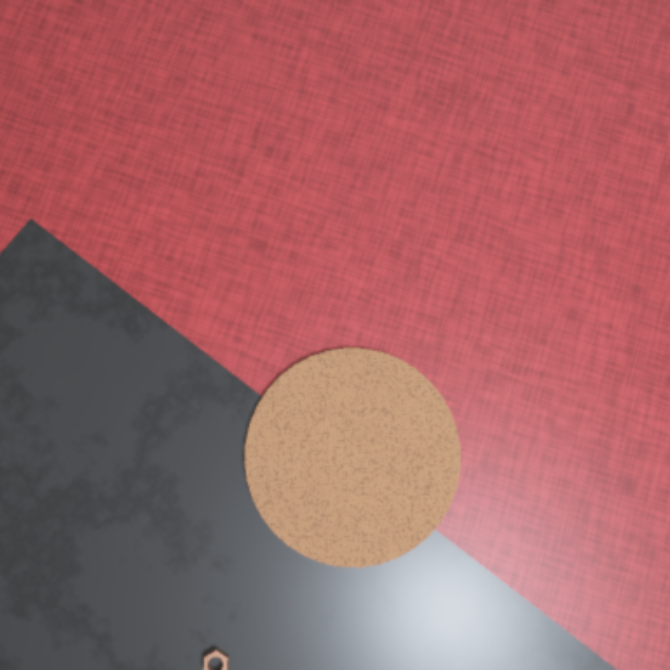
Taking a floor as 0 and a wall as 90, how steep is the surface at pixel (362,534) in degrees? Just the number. 0
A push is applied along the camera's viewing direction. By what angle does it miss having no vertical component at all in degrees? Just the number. 81
